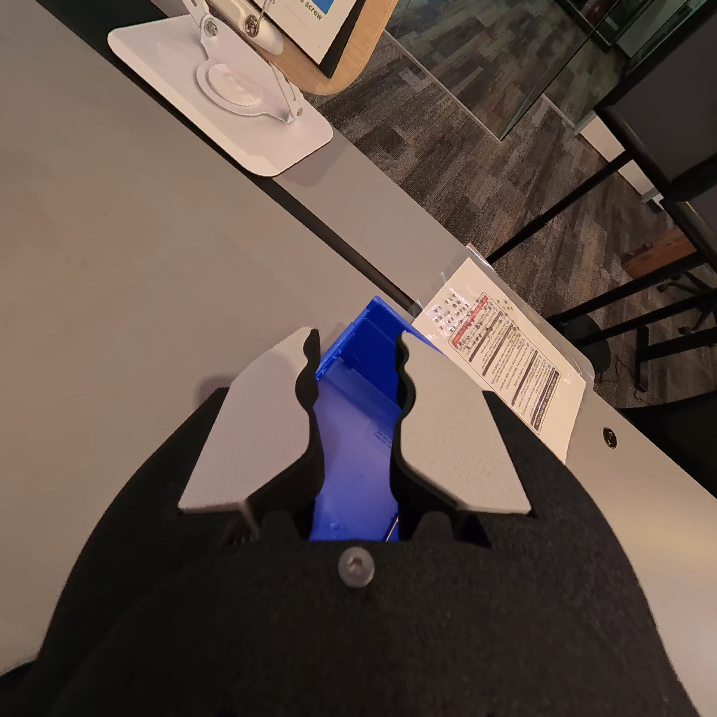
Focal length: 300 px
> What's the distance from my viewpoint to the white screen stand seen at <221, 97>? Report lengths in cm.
35.9 cm.
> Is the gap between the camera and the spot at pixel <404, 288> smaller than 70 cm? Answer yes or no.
Yes.
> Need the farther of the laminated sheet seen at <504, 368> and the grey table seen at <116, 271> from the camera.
The laminated sheet.
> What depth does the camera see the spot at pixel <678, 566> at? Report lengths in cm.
47.6 cm.
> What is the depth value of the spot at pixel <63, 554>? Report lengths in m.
0.200 m.
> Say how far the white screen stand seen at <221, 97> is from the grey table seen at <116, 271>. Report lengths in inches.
10.2 in.
